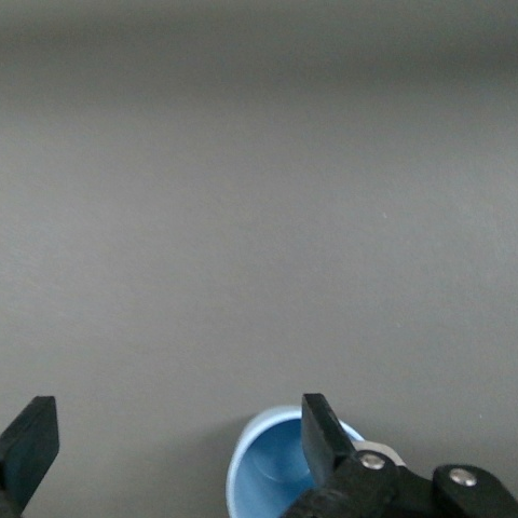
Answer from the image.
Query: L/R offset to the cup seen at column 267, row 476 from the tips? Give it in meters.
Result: The left/right gap between the gripper fingers and the cup seen at column 267, row 476 measures 0.05 meters to the right.
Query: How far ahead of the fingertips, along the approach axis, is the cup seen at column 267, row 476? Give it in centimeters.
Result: Along where the gripper points, the separation between its tips and the cup seen at column 267, row 476 is 12 centimeters.
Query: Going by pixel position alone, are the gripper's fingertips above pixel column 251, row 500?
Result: Yes.
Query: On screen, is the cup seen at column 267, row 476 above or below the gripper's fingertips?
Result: In the image, the cup seen at column 267, row 476 is below the gripper's fingertips.
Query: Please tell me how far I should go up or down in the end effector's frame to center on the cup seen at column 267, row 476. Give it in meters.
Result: The TCP, moving up or down in the gripper's frame to center on the cup seen at column 267, row 476, needs to go 0.10 meters down.
